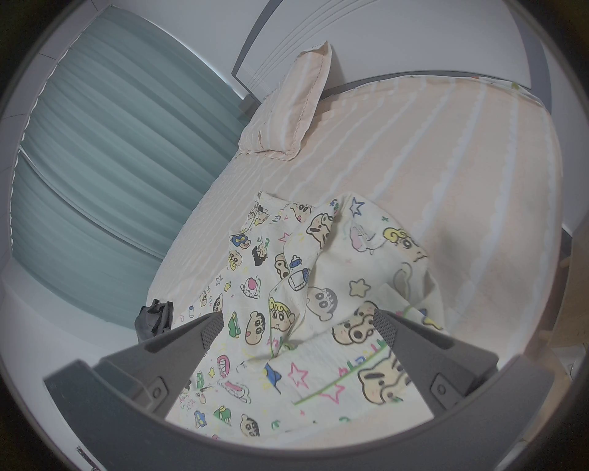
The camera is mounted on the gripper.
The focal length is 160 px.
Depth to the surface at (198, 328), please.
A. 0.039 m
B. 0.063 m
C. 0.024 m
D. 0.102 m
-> B.
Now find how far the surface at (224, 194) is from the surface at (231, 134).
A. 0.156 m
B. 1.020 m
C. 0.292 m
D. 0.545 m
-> B.
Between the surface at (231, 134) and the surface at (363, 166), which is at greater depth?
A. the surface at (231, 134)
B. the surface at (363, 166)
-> A.
